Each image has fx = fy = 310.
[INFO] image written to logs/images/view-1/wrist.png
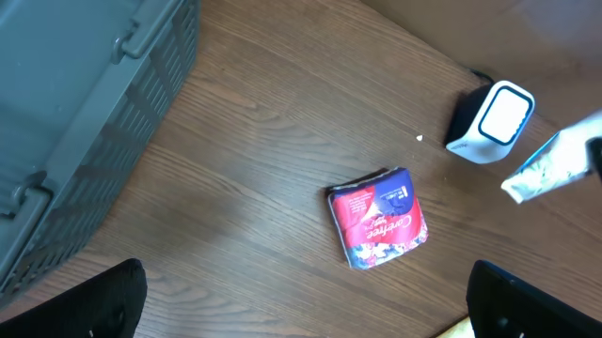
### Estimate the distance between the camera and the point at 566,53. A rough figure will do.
0.46 metres

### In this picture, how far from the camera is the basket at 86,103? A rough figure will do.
0.23 metres

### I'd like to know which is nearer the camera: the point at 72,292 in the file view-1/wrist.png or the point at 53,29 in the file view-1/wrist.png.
the point at 72,292 in the file view-1/wrist.png

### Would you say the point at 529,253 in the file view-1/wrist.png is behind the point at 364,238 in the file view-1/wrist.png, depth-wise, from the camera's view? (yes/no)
yes

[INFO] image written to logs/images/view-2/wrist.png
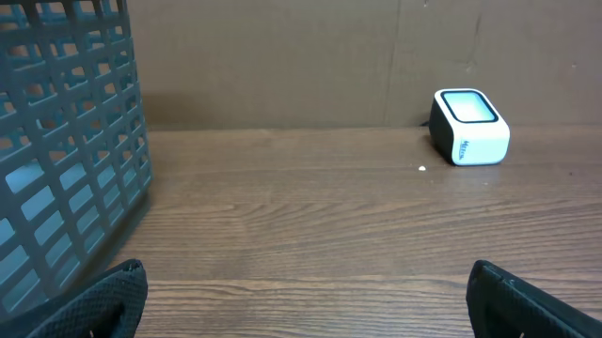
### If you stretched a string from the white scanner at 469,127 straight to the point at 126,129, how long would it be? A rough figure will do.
0.46 metres

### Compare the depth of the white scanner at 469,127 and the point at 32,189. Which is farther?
the white scanner at 469,127

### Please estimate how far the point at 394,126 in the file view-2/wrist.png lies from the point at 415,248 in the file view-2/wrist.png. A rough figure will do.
0.35 metres

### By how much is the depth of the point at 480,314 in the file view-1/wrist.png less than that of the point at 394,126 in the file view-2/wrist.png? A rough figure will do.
0.55 metres

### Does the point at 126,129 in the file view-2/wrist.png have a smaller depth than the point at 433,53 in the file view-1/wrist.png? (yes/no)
yes

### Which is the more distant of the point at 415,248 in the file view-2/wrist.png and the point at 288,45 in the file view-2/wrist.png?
the point at 288,45 in the file view-2/wrist.png

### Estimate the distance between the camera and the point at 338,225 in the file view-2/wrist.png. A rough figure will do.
0.37 metres

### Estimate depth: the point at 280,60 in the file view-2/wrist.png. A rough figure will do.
0.57 metres

